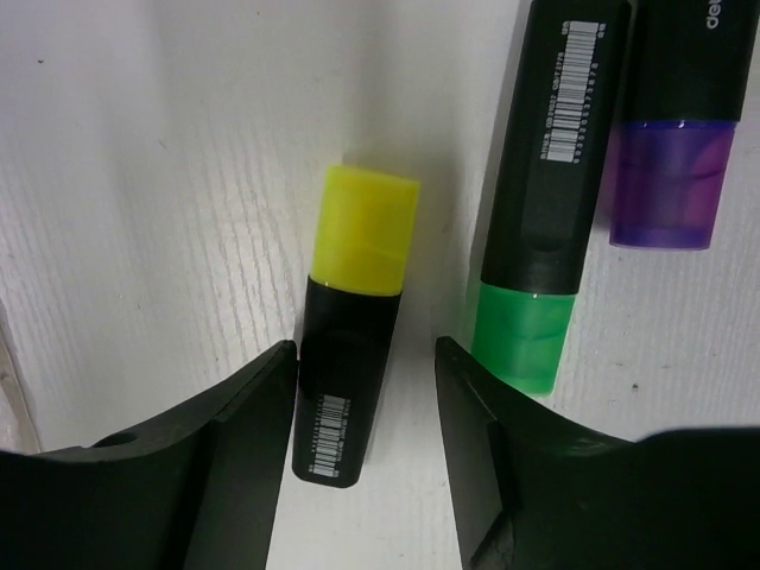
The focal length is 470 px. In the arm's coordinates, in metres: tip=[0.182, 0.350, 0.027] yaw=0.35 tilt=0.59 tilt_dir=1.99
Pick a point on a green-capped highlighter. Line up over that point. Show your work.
Green-capped highlighter: at (571, 58)
Where the gripper would land: (365, 349)
Gap right in the image: about 0.053 m
Gap up in the image: about 0.081 m
Image right, in the arm's axes = (cos(yaw), sin(yaw)) = (cos(0.35), sin(0.35)) = (0.939, 0.343)
Image up, in the arm's axes = (-sin(yaw), cos(yaw)) = (-0.343, 0.939)
Move = gap right * image right + gap up * image up = 0.053 * (0.939, 0.343) + 0.081 * (-0.343, 0.939) = (0.022, 0.094) m
Goal = tip + move = (0.182, 0.350) + (0.022, 0.094) = (0.204, 0.444) m
Distance to move = sqrt(0.022^2 + 0.094^2) = 0.097 m
Already lined up (within 0.02 m)? 0.097 >= 0.02, so no
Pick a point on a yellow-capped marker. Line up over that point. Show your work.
Yellow-capped marker: at (354, 285)
Where the gripper would land: (365, 349)
Gap right in the image: about -0.001 m
Gap up in the image: about 0.026 m
Image right, in the arm's axes = (cos(yaw), sin(yaw)) = (cos(0.35), sin(0.35)) = (0.939, 0.343)
Image up, in the arm's axes = (-sin(yaw), cos(yaw)) = (-0.343, 0.939)
Move = gap right * image right + gap up * image up = -0.001 * (0.939, 0.343) + 0.026 * (-0.343, 0.939) = (-0.010, 0.024) m
Goal = tip + move = (0.182, 0.350) + (-0.010, 0.024) = (0.172, 0.374) m
Distance to move = sqrt((-0.010)^2 + 0.024^2) = 0.026 m
Already lined up (within 0.02 m)? 0.026 >= 0.02, so no
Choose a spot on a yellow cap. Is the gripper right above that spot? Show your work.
Yellow cap: at (368, 207)
Where the gripper would land: (365, 349)
Gap right in the image: about 0.003 m
Gap up in the image: about 0.047 m
Image right, in the arm's axes = (cos(yaw), sin(yaw)) = (cos(0.35), sin(0.35)) = (0.939, 0.343)
Image up, in the arm's axes = (-sin(yaw), cos(yaw)) = (-0.343, 0.939)
Move = gap right * image right + gap up * image up = 0.003 * (0.939, 0.343) + 0.047 * (-0.343, 0.939) = (-0.013, 0.045) m
Goal = tip + move = (0.182, 0.350) + (-0.013, 0.045) = (0.169, 0.395) m
Distance to move = sqrt((-0.013)^2 + 0.045^2) = 0.047 m
Lined up (within 0.02 m)? 0.047 >= 0.02, so no
